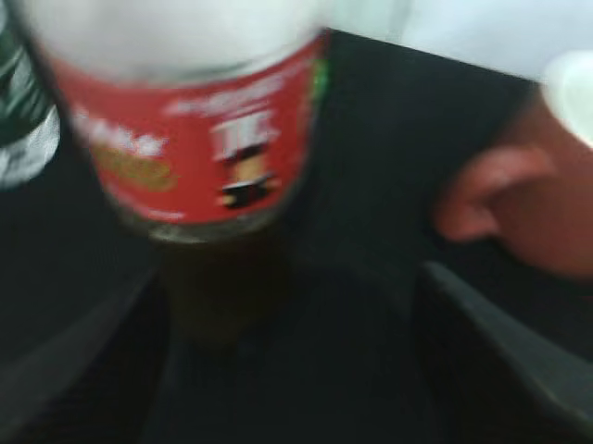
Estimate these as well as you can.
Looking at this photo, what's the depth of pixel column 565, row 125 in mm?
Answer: 162 millimetres
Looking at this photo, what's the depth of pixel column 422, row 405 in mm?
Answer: 174 millimetres
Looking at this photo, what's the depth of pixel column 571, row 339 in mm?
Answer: 188 millimetres
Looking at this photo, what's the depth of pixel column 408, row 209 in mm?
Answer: 220 millimetres
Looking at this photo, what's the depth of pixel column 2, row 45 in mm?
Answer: 208 millimetres
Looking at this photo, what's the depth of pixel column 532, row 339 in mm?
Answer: 80 millimetres
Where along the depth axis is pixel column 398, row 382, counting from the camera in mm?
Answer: 179 millimetres
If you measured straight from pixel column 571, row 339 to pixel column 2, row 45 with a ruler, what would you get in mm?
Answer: 278 millimetres
